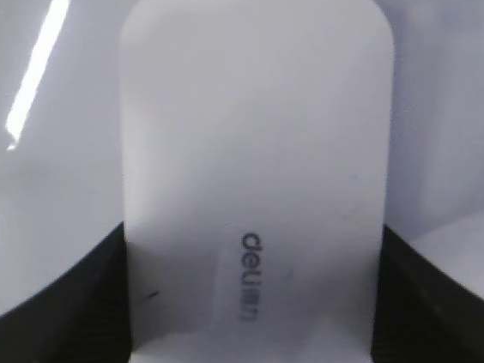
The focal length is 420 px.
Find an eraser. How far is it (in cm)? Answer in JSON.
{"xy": [257, 140], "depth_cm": 9.5}
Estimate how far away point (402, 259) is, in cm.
9.3
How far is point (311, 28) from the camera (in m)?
0.090
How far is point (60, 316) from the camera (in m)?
0.073
